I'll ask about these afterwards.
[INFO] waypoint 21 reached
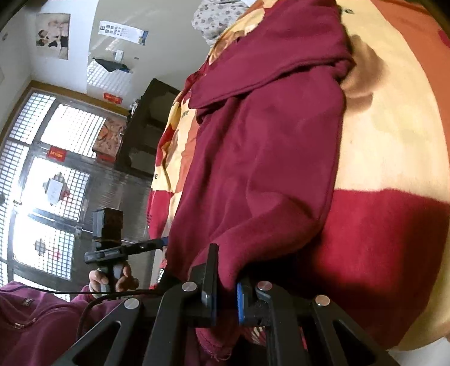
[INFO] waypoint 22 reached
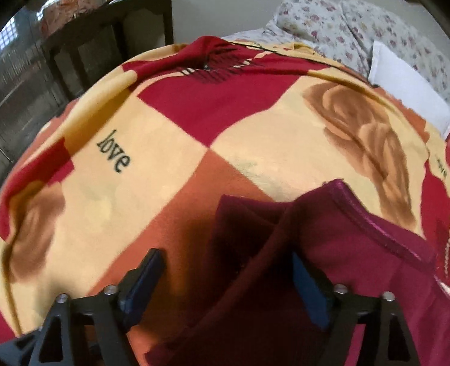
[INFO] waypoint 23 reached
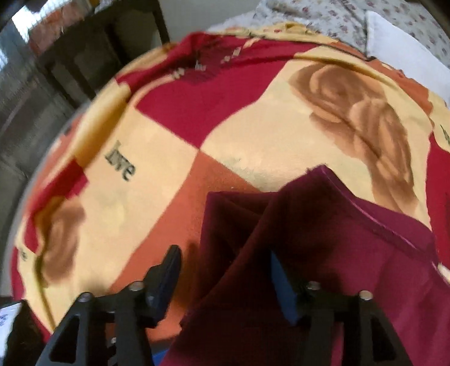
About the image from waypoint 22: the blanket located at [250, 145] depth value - 13.4 cm.
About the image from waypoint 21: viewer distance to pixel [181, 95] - 64.2 cm.
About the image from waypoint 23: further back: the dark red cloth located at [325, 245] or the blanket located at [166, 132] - The blanket.
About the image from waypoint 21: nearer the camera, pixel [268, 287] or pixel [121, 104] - Pixel [268, 287].
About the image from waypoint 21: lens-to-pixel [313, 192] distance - 13.8 cm.
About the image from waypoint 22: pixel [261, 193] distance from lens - 12.0 cm.
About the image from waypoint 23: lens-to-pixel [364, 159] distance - 13.7 cm.
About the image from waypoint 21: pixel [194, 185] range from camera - 27.7 cm.
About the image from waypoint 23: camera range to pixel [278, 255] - 10.0 cm.
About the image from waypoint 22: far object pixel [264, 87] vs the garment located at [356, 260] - Pixel [264, 87].
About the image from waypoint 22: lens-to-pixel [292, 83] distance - 19.6 cm.
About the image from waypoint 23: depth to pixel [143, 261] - 13.6 cm.
